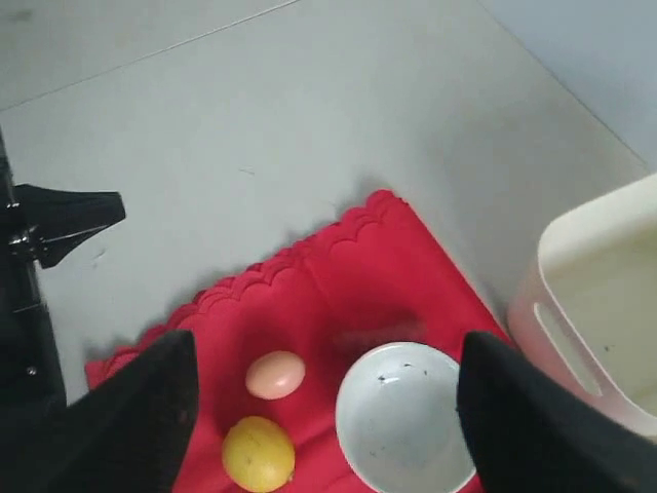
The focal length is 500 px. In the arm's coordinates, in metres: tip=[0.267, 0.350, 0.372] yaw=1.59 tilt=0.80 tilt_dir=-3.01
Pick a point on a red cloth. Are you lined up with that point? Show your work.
Red cloth: pixel (339, 267)
Spot straight below the gripper: (362, 439)
Error right in the picture ≈ -0.023 m
Error up in the picture ≈ 0.175 m
Picture right, in the arm's axes = (cos(yaw), sin(yaw)) = (cos(1.59), sin(1.59)) = (-0.019, 1.000)
Picture up, in the arm's axes = (-sin(yaw), cos(yaw)) = (-1.000, -0.019)
Move = error right × picture right + error up × picture up = -0.023 × (-0.019, 1.000) + 0.175 × (-1.000, -0.019) = (-0.175, -0.026) m
New position = tip + move = (0.267, 0.350) + (-0.175, -0.026) = (0.092, 0.324) m
Length of the move = √((-0.175)² + (-0.026)²) = 0.177 m
Lined up (within 0.02 m)? 0.177 ≥ 0.02, so no
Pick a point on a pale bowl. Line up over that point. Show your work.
Pale bowl: pixel (402, 416)
Spot straight below the gripper: (362, 439)
Error right in the picture ≈ 0.038 m
Error up in the picture ≈ 0.021 m
Picture right, in the arm's axes = (cos(yaw), sin(yaw)) = (cos(1.59), sin(1.59)) = (-0.019, 1.000)
Picture up, in the arm's axes = (-sin(yaw), cos(yaw)) = (-1.000, -0.019)
Move = error right × picture right + error up × picture up = 0.038 × (-0.019, 1.000) + 0.021 × (-1.000, -0.019) = (-0.022, 0.038) m
New position = tip + move = (0.267, 0.350) + (-0.022, 0.038) = (0.245, 0.388) m
Length of the move = √((-0.022)² + 0.038²) = 0.044 m
Already lined up (within 0.02 m)? 0.044 ≥ 0.02, so no
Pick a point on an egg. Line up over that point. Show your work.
Egg: pixel (275, 375)
Spot straight below the gripper: (362, 439)
Error right in the picture ≈ -0.080 m
Error up in the picture ≈ 0.054 m
Picture right, in the arm's axes = (cos(yaw), sin(yaw)) = (cos(1.59), sin(1.59)) = (-0.019, 1.000)
Picture up, in the arm's axes = (-sin(yaw), cos(yaw)) = (-1.000, -0.019)
Move = error right × picture right + error up × picture up = -0.080 × (-0.019, 1.000) + 0.054 × (-1.000, -0.019) = (-0.052, -0.081) m
New position = tip + move = (0.267, 0.350) + (-0.052, -0.081) = (0.215, 0.269) m
Length of the move = √((-0.052)² + (-0.081)²) = 0.096 m
Already lined up (within 0.02 m)? 0.096 ≥ 0.02, so no
